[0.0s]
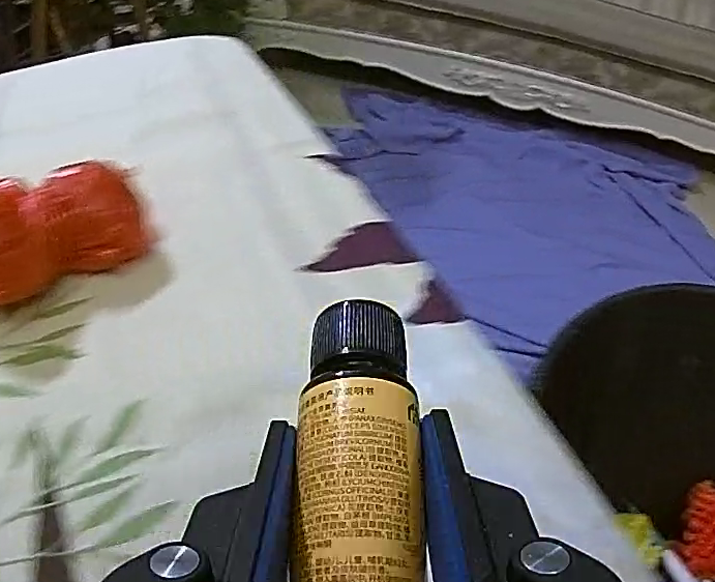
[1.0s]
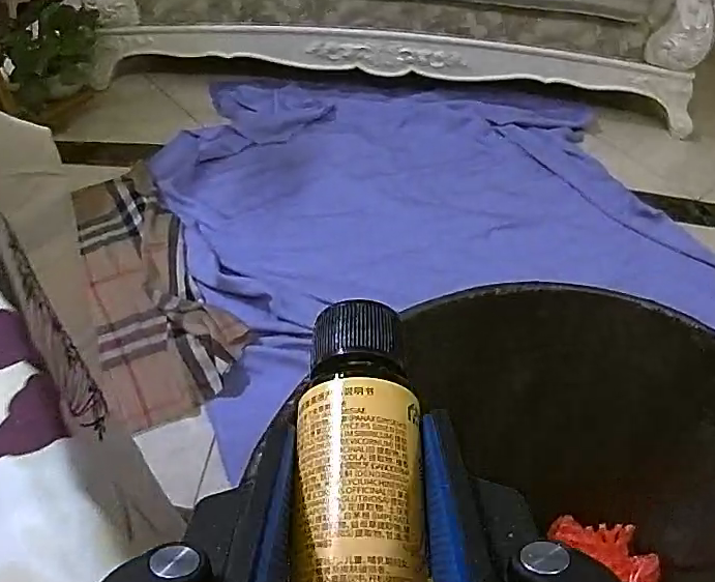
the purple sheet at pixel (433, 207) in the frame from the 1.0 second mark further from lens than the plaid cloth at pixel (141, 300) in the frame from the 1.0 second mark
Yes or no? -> Yes
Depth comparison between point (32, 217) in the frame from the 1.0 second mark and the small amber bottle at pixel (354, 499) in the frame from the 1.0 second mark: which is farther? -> point (32, 217) in the frame from the 1.0 second mark
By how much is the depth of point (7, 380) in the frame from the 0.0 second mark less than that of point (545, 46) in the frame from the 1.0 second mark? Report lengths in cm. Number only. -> 122.4
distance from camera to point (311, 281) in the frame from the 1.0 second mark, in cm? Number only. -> 108.2
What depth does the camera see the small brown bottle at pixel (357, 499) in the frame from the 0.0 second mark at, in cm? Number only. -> 9.7
